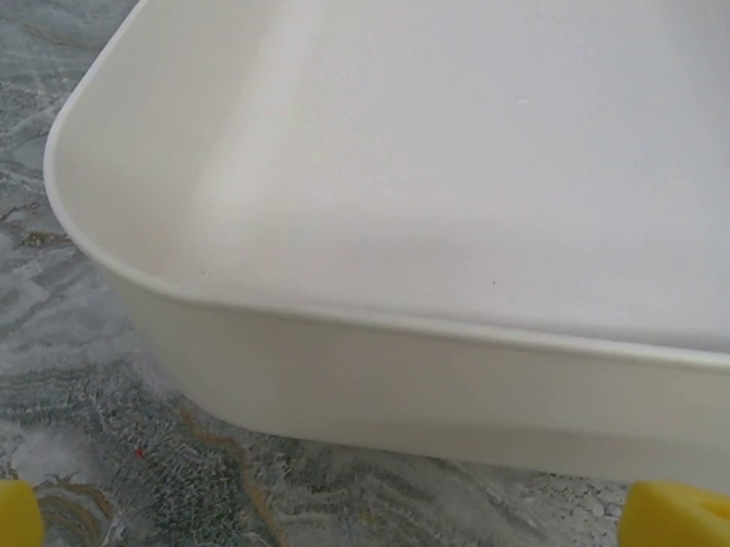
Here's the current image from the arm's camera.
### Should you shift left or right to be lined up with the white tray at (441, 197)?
right

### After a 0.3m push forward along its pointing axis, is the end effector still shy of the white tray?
no

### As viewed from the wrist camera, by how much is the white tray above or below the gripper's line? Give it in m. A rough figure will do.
up 0.01m

